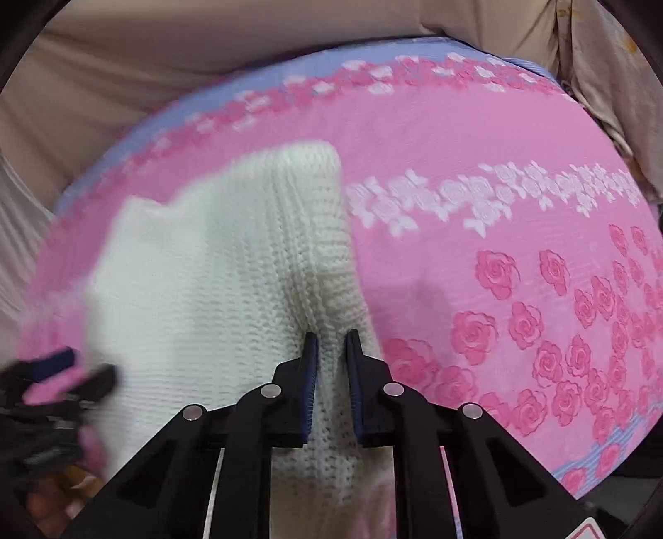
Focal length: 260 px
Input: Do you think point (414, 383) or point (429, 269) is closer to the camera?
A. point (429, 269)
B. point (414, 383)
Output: B
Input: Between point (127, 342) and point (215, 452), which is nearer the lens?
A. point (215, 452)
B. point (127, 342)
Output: A
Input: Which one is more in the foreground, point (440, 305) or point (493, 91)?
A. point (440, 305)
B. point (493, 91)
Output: A
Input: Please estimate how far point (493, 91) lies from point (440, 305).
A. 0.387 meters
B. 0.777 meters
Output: A
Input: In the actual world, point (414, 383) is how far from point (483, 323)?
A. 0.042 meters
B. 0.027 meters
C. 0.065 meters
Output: C
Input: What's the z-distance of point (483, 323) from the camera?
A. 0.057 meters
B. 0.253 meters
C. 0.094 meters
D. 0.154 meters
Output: D
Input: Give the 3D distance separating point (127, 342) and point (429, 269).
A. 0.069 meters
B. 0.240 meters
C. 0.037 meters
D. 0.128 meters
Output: B
